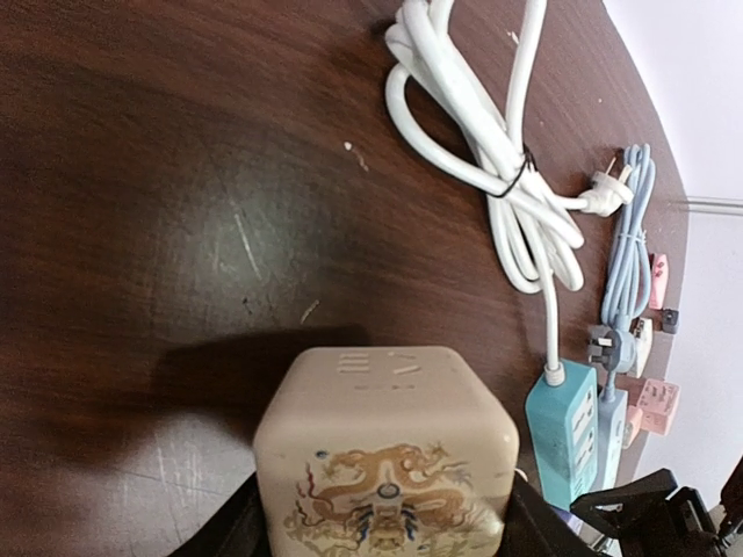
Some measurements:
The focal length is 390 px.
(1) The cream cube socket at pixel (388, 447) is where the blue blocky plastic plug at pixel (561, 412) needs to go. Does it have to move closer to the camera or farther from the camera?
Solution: closer
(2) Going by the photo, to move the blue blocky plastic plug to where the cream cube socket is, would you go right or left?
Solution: left
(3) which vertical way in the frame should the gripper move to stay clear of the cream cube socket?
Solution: down
